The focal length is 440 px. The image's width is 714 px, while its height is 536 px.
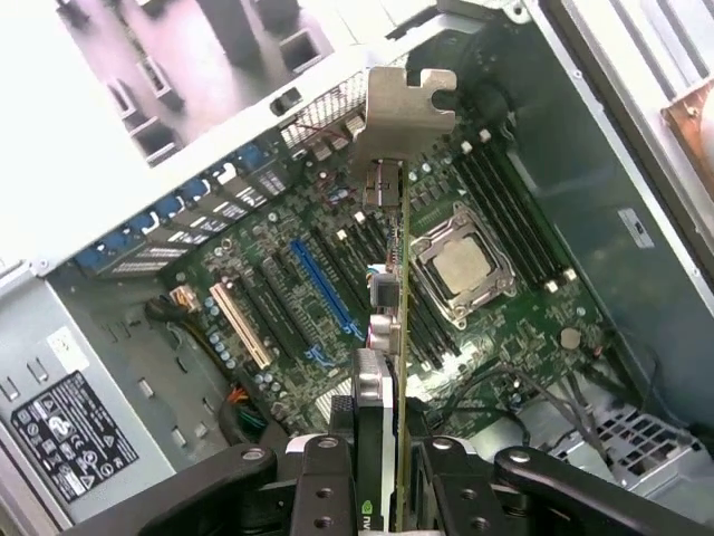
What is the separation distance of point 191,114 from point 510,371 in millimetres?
379

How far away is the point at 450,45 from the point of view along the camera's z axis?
0.967 ft

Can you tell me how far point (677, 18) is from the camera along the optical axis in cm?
43.1

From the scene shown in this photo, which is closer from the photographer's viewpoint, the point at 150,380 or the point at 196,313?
the point at 150,380

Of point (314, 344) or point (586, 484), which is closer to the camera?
point (586, 484)

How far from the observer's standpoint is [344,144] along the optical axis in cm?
38.4

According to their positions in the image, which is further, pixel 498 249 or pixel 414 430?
pixel 498 249

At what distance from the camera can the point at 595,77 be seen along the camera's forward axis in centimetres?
25.4

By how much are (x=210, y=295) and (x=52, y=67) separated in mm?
263

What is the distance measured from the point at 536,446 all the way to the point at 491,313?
0.452 feet

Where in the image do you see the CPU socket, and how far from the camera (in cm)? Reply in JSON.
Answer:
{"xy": [463, 267], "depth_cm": 39.7}

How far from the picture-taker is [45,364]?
0.831 feet

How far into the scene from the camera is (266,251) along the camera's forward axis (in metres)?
0.40

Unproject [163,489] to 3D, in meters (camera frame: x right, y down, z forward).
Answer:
(-0.037, 0.042, 0.084)

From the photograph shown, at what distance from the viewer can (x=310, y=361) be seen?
0.40m

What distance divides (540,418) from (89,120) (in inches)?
20.08

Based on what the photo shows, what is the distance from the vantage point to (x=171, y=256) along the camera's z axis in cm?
36.9

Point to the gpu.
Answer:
(398, 336)

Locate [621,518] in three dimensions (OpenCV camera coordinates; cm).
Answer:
(4.7, 4.4, 7.7)
